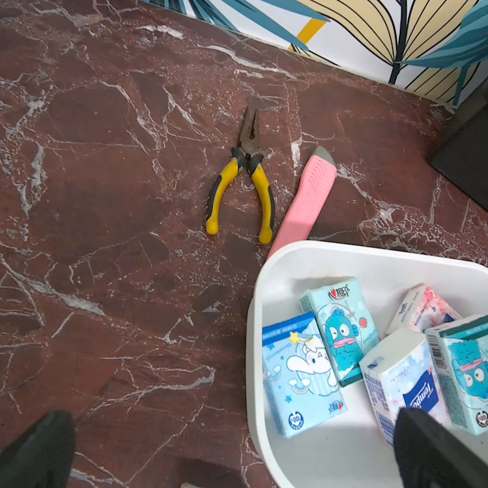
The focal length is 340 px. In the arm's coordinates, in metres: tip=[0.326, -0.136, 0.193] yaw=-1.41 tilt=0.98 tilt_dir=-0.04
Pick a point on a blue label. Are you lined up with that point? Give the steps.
Blue label: pixel (428, 390)
Going straight down, the gripper lands at: (163, 421)
Error right in the image ≈ 0.193 m
Error up in the image ≈ 0.018 m
Image right, in the arm's axes = (cos(yaw), sin(yaw)) = (cos(-1.41), sin(-1.41)) = (0.160, -0.987)
Image up, in the arm's axes = (-sin(yaw), cos(yaw)) = (0.987, 0.160)
Move = error right * image right + error up * image up = 0.193 * (0.160, -0.987) + 0.018 * (0.987, 0.160) = (0.049, -0.188) m
Goal = tip + move = (0.326, -0.136) + (0.049, -0.188) = (0.375, -0.324) m
Length of the move = sqrt(0.049^2 + (-0.188)^2) = 0.194 m
Lined up (within 0.02 m)? 0.194 >= 0.02, so no
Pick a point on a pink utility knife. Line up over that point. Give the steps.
Pink utility knife: pixel (316, 182)
Going straight down, the gripper lands at: (163, 421)
Error right in the image ≈ 0.139 m
Error up in the image ≈ 0.207 m
Image right, in the arm's axes = (cos(yaw), sin(yaw)) = (cos(-1.41), sin(-1.41)) = (0.160, -0.987)
Image up, in the arm's axes = (-sin(yaw), cos(yaw)) = (0.987, 0.160)
Move = error right * image right + error up * image up = 0.139 * (0.160, -0.987) + 0.207 * (0.987, 0.160) = (0.227, -0.104) m
Goal = tip + move = (0.326, -0.136) + (0.227, -0.104) = (0.553, -0.240) m
Length of the move = sqrt(0.227^2 + (-0.104)^2) = 0.250 m
Already lined up (within 0.02 m)? 0.250 >= 0.02, so no
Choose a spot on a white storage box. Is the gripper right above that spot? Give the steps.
White storage box: pixel (333, 466)
Going straight down, the gripper lands at: (163, 421)
Error right in the image ≈ 0.128 m
Error up in the image ≈ -0.030 m
Image right, in the arm's axes = (cos(yaw), sin(yaw)) = (cos(-1.41), sin(-1.41)) = (0.160, -0.987)
Image up, in the arm's axes = (-sin(yaw), cos(yaw)) = (0.987, 0.160)
Move = error right * image right + error up * image up = 0.128 * (0.160, -0.987) + (-0.030) * (0.987, 0.160) = (-0.009, -0.131) m
Goal = tip + move = (0.326, -0.136) + (-0.009, -0.131) = (0.317, -0.267) m
Length of the move = sqrt((-0.009)^2 + (-0.131)^2) = 0.131 m
Lined up (within 0.02 m)? 0.131 >= 0.02, so no
